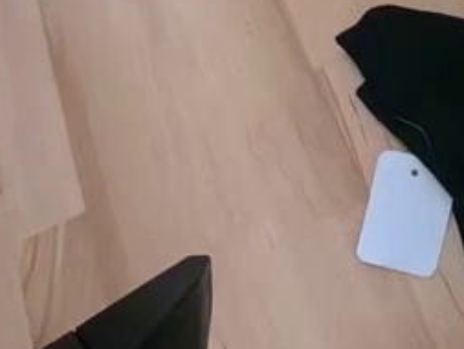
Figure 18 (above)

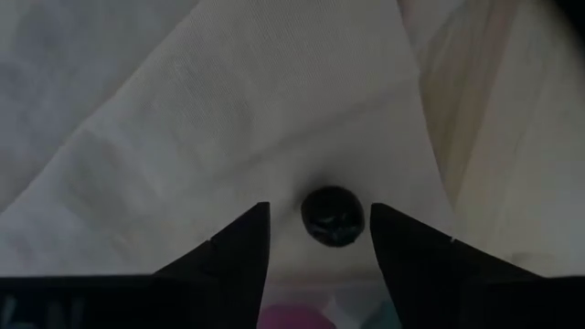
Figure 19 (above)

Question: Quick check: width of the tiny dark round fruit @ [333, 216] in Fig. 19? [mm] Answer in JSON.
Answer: {"value_mm": 24}

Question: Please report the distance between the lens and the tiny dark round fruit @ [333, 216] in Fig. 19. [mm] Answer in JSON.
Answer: {"value_mm": 110}

